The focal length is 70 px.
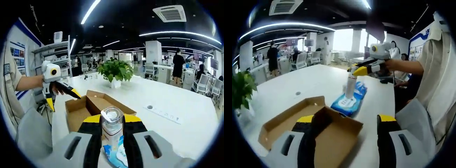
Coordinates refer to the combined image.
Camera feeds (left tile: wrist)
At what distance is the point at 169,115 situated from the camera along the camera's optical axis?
0.993 ft

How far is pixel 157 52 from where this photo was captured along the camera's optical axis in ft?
13.863

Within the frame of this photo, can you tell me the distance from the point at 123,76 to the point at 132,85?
0.184 metres

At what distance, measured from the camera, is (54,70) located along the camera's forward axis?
0.208 m

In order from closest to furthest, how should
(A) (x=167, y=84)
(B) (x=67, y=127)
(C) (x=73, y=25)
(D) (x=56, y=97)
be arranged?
(B) (x=67, y=127) < (D) (x=56, y=97) < (A) (x=167, y=84) < (C) (x=73, y=25)

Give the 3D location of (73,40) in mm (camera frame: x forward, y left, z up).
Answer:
(3456, 2350, 2548)

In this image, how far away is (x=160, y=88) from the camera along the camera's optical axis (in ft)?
2.219

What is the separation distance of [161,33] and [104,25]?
3.358 metres

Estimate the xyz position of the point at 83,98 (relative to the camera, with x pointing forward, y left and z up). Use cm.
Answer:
(45.1, 18.7, -10.1)

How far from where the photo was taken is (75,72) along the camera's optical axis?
2.622 meters

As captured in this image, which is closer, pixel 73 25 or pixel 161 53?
pixel 73 25

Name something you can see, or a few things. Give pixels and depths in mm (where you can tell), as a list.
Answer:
- potted green plant (113, 72): 686 mm
- bottle (112, 122): 91 mm
- wipes pack (117, 153)
- socket strip (163, 113): 340 mm
- box (93, 106): 381 mm

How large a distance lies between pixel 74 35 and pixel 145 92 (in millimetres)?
4236

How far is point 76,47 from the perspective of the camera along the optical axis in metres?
5.185

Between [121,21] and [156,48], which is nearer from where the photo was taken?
[121,21]

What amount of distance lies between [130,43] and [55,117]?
6.158 metres

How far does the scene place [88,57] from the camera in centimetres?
586.5

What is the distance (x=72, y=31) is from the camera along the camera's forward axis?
2.597 meters
